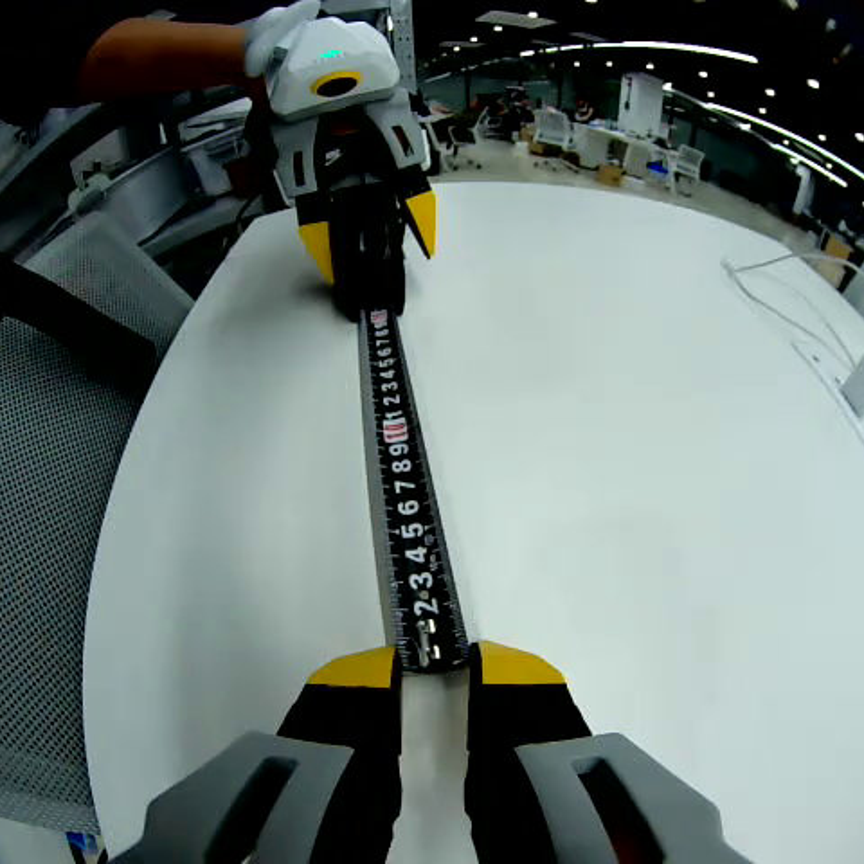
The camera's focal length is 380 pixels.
the black tape measure at (x=414, y=562) grip opening (inches): 1
the black tape measure at (x=414, y=562) depth estimate (inches): 5
